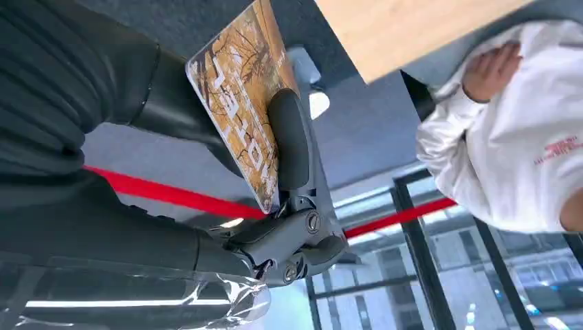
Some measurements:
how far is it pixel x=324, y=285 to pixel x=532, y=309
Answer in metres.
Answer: 1.92 metres
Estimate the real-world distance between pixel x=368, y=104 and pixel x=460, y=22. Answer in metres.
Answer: 1.59 metres
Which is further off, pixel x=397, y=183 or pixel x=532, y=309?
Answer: pixel x=397, y=183
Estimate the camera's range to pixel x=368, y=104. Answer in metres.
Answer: 2.05 metres
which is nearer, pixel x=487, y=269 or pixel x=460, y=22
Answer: pixel x=460, y=22
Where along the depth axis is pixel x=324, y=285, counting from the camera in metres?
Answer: 3.41 metres
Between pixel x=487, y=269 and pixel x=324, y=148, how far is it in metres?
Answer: 1.93 metres
